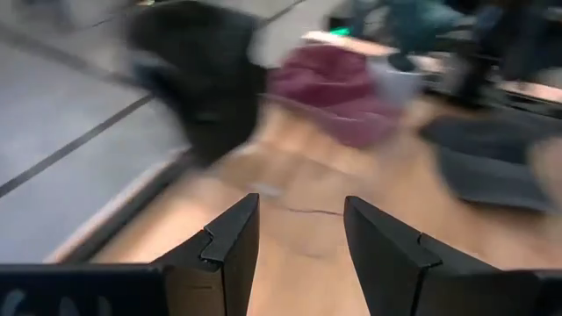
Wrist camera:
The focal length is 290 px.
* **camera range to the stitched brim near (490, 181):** 380 millimetres.
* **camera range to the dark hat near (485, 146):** 410 millimetres.
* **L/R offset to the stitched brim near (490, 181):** Right by 269 millimetres.
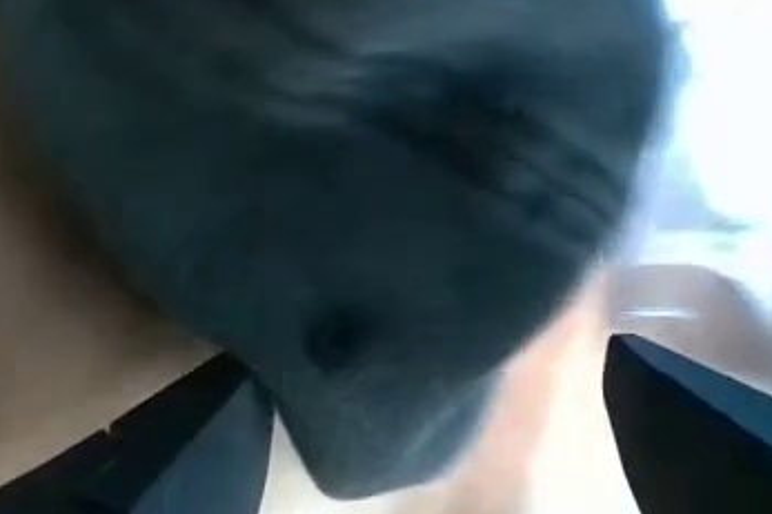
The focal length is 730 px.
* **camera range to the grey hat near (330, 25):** 79 millimetres.
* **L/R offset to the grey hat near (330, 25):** Left by 17 millimetres.
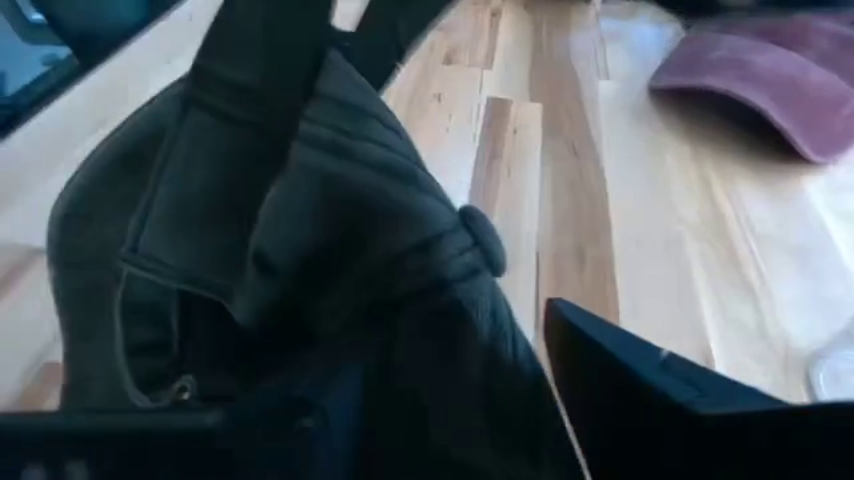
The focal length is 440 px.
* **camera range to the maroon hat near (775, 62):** 305 millimetres.
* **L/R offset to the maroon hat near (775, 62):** Right by 230 millimetres.
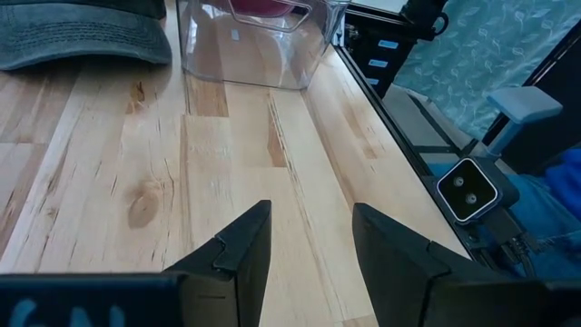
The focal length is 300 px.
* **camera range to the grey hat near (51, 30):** 241 millimetres.
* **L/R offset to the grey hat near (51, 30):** Left by 211 millimetres.
